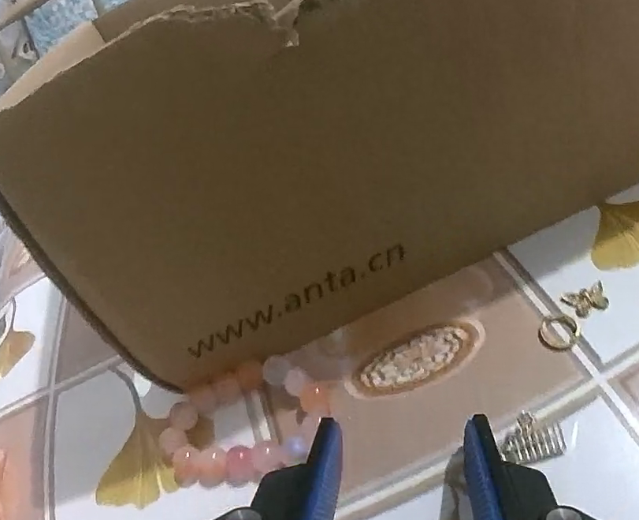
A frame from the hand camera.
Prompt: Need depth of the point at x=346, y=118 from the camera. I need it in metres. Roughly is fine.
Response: 0.12

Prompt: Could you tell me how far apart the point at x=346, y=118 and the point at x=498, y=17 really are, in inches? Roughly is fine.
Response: 2

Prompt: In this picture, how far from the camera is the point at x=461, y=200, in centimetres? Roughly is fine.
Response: 15

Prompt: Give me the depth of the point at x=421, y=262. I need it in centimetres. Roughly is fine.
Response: 16

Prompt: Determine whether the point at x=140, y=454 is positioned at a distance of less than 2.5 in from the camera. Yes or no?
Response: no

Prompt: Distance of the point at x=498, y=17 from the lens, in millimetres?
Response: 109

